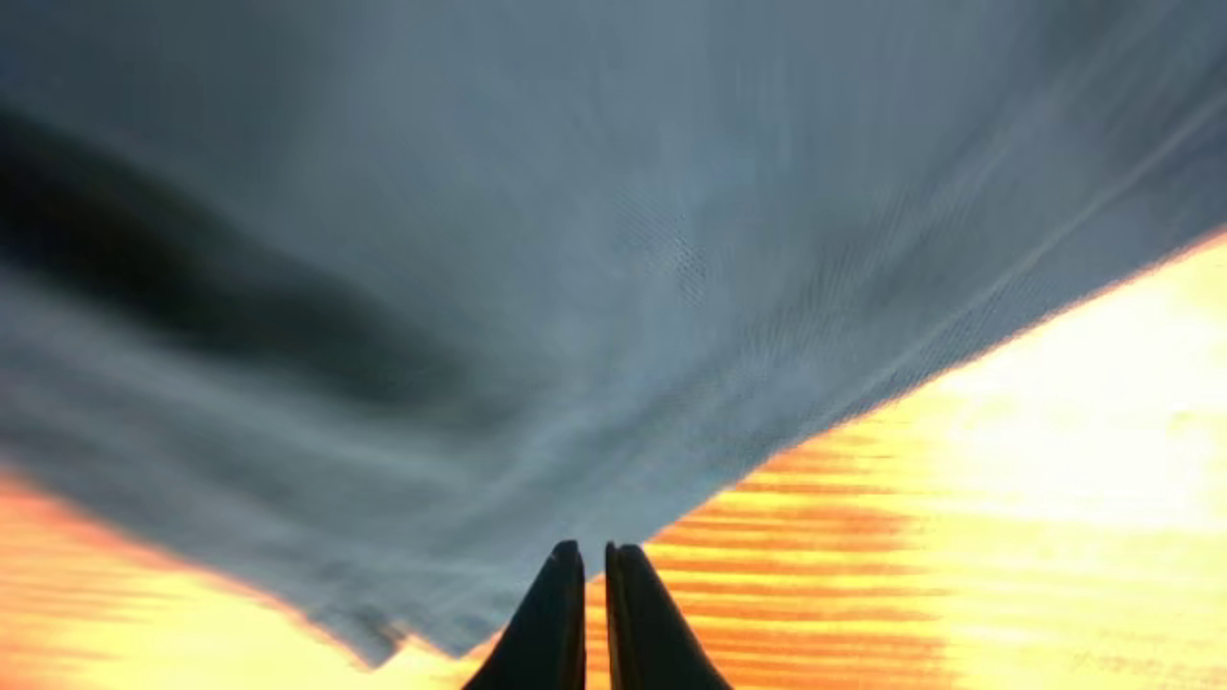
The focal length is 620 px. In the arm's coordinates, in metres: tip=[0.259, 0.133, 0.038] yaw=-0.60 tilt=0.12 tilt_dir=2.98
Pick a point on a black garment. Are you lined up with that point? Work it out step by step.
Black garment: at (466, 261)
Where the gripper would land: (632, 401)
Gap right in the image ≈ -0.034 m
Gap up in the image ≈ 0.031 m
Image right, in the arm's axes = (cos(yaw), sin(yaw)) = (cos(-0.60), sin(-0.60)) = (0.825, -0.565)
Image up, in the arm's axes = (-sin(yaw), cos(yaw)) = (0.565, 0.825)
Move = gap right * image right + gap up * image up = -0.034 * (0.825, -0.565) + 0.031 * (0.565, 0.825) = (-0.011, 0.045) m
Target = tip + move = (0.259, 0.133) + (-0.011, 0.045) = (0.248, 0.178) m
Length of the move = sqrt((-0.011)^2 + 0.045^2) = 0.046 m
Lined up (within 0.02 m)? 0.046 >= 0.02, so no
